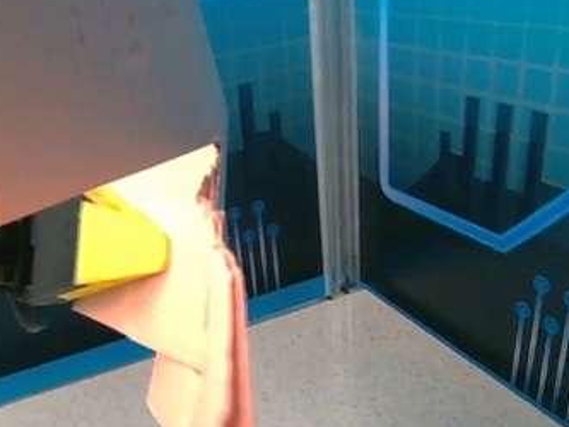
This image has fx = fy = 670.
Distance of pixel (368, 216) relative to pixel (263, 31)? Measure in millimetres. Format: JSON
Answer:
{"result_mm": 288}
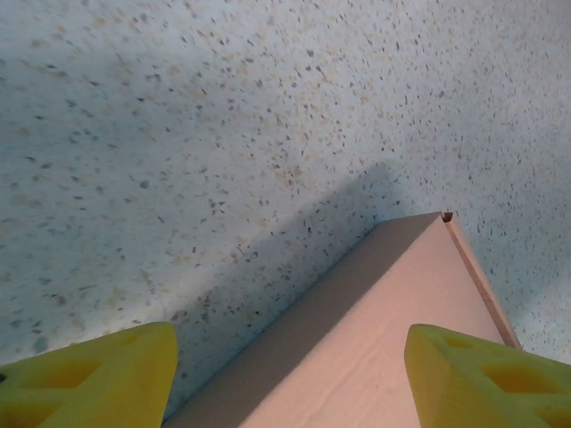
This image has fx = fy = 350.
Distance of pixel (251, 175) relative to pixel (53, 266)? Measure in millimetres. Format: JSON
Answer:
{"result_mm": 82}
